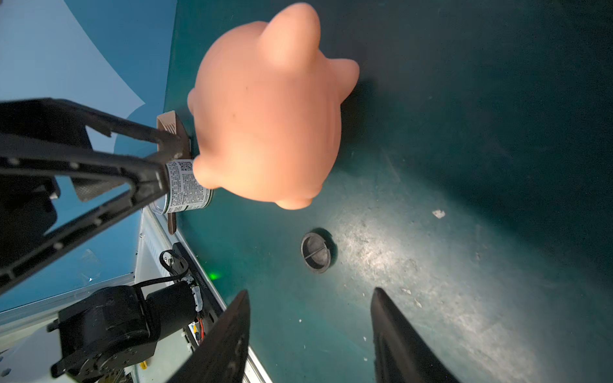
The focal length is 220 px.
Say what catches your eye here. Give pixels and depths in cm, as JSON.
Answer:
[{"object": "dark round plug", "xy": [318, 250], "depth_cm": 20.9}]

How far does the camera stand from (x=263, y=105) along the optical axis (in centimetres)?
10.9

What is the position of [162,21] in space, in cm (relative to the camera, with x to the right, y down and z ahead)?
(-26.0, -28.6, 38.1)

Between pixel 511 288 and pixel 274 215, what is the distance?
197 millimetres

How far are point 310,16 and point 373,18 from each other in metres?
0.10

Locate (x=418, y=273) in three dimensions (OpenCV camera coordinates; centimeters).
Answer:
(8.1, 5.4, 16.0)

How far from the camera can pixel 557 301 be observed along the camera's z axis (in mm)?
120

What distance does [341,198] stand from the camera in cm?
19.4

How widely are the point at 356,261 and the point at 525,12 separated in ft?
0.59

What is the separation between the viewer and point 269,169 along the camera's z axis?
12.0 cm

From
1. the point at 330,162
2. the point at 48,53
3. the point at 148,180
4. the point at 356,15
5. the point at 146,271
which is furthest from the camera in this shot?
the point at 146,271

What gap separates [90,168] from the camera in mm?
94

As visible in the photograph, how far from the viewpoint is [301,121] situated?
0.376ft

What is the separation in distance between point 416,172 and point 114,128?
0.21m

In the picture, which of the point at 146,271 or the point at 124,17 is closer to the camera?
the point at 124,17

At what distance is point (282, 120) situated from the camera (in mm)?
111

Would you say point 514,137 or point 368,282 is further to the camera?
point 368,282

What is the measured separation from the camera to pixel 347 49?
18.1 cm
